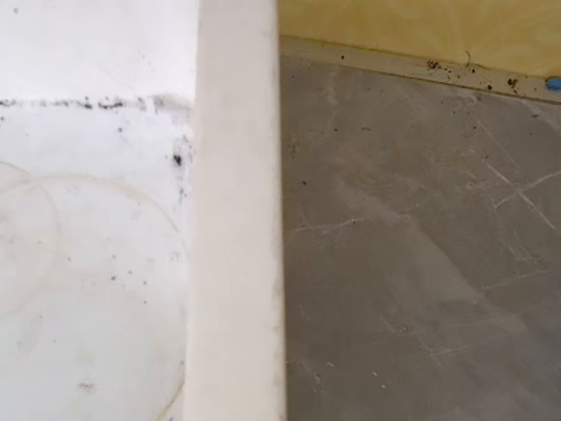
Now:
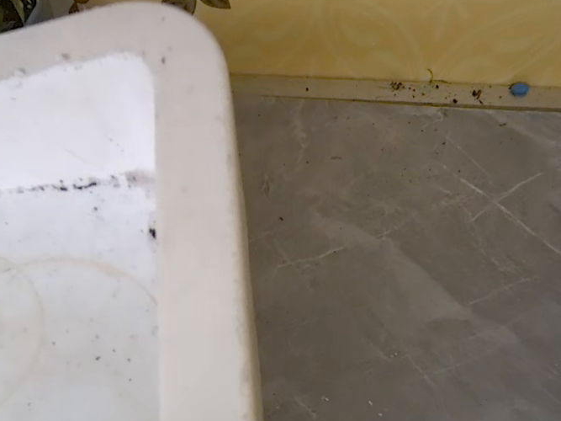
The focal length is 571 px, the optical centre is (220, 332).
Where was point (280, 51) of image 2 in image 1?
[321, 15]
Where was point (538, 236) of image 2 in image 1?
[558, 231]
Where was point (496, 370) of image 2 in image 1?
[502, 357]
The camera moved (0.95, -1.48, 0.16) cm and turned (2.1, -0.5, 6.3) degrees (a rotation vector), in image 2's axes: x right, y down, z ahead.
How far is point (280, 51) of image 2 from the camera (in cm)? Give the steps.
Match in image 1: (321, 15)
Lens distortion: small, but non-square pixels can throw off triangulation
Depth: about 45.2 cm
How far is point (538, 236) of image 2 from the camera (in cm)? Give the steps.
Match in image 1: (558, 231)
Lens distortion: small, but non-square pixels can throw off triangulation
Depth: about 40.3 cm
